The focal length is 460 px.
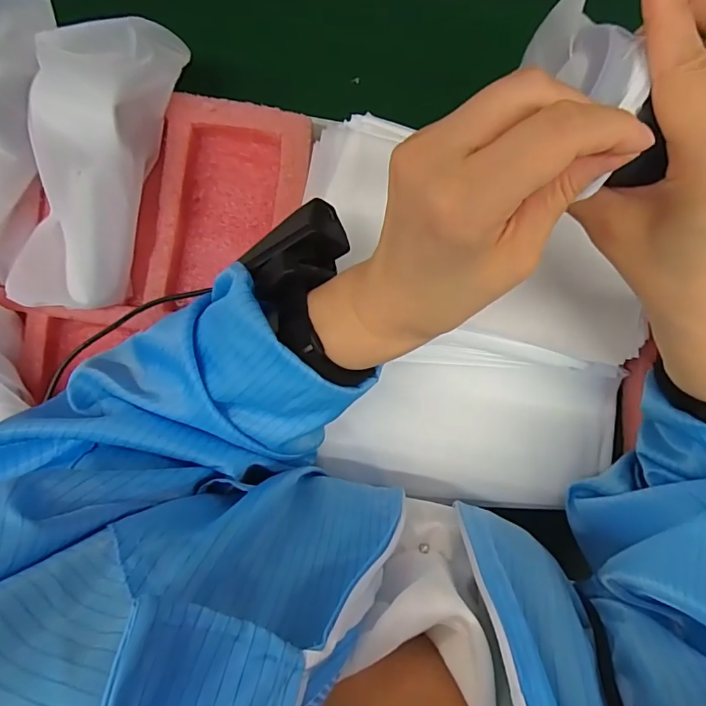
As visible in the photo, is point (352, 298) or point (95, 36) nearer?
point (352, 298)

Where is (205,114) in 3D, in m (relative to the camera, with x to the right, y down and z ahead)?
(-0.105, -0.171, 0.324)

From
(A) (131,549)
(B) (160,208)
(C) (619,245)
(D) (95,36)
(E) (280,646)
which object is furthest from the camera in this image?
(B) (160,208)

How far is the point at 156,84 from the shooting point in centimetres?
29.9

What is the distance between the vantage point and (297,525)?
0.26 m

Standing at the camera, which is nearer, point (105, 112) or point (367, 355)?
point (367, 355)

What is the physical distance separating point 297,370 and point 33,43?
0.26 m

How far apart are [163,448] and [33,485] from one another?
0.225 ft

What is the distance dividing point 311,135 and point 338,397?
204mm

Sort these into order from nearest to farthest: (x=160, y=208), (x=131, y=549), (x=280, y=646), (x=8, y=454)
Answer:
(x=280, y=646) < (x=131, y=549) < (x=8, y=454) < (x=160, y=208)

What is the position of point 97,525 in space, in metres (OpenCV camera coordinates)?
(-0.102, 0.069, 0.192)

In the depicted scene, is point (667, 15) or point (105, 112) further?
point (105, 112)

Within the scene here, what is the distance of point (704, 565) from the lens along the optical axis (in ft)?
0.70

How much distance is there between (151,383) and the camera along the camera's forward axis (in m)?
0.27

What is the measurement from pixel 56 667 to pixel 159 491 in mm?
95

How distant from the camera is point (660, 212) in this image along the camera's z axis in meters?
0.19

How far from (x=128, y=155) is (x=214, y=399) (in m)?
0.18

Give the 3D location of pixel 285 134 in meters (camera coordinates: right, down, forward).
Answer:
(-0.048, -0.159, 0.328)

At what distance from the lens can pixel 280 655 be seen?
15.1 cm

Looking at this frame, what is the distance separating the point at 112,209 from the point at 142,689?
27.5 centimetres

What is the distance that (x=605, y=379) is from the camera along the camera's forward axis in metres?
0.36

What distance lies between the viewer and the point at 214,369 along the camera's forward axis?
0.820ft

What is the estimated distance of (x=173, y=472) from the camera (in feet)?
0.78
